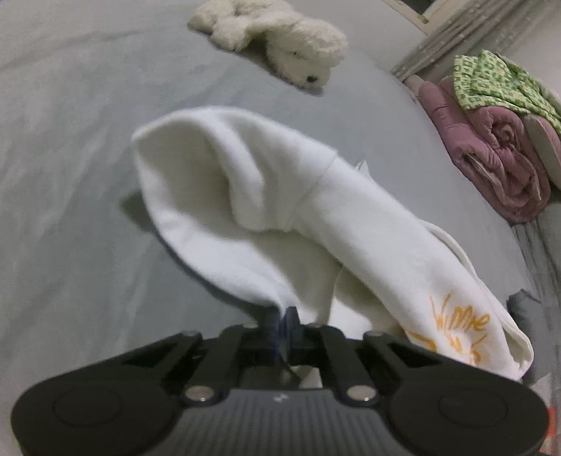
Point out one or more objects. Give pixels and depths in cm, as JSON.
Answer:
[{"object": "grey bed sheet", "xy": [80, 172], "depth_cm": 14.4}]

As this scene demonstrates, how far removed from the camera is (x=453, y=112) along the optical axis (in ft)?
2.597

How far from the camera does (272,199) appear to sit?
0.153 metres

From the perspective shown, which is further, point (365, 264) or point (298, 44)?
point (298, 44)

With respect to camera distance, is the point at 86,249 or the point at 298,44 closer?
the point at 86,249

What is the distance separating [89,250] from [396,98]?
91.8 cm

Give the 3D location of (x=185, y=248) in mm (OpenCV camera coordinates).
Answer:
(-55, 11, 152)

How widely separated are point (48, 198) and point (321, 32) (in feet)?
1.306

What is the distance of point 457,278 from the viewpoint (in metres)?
0.136

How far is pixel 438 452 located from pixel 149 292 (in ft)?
0.463

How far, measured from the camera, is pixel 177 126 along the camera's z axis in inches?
5.42

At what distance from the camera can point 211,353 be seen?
0.075m

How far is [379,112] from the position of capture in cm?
54.6

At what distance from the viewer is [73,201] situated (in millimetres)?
133

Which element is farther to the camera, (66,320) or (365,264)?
(365,264)

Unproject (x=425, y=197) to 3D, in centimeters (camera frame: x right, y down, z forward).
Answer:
(23.8, -5.4, 41.0)

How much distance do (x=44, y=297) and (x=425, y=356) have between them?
0.168m

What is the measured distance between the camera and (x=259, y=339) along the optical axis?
3.75 inches
